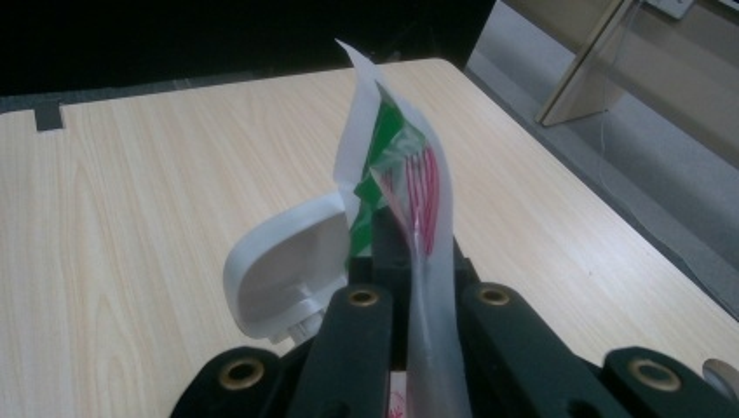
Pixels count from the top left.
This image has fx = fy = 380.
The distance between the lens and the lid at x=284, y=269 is 16 cm.
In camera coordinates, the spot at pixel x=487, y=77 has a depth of 203 cm.
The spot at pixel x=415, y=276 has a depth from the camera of 8 cm.
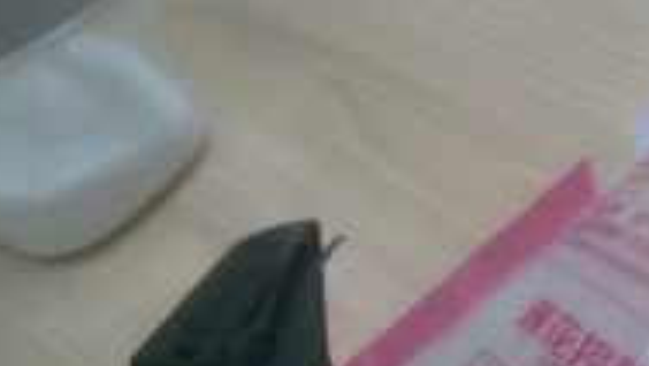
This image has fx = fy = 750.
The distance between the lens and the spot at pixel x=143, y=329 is 21 cm.
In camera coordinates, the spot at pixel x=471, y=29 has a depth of 29 cm.
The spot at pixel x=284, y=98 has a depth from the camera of 27 cm.
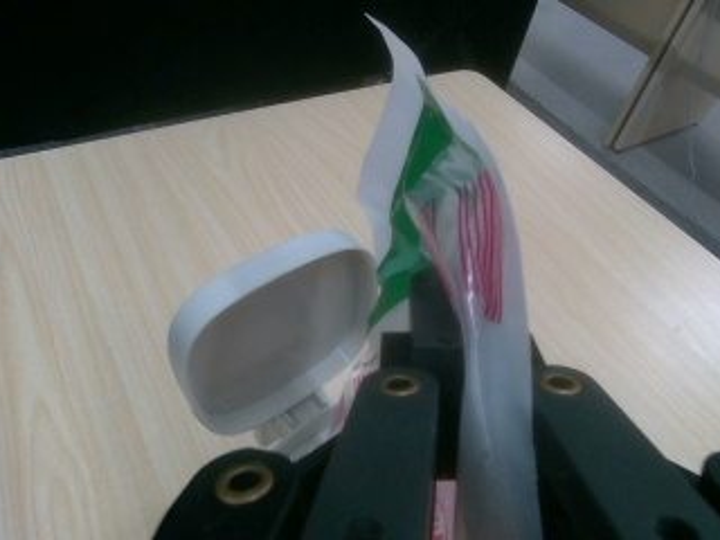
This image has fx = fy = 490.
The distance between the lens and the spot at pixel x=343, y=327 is 20 cm.
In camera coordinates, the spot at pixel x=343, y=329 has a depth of 20 cm.
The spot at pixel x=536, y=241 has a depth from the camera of 43 cm.
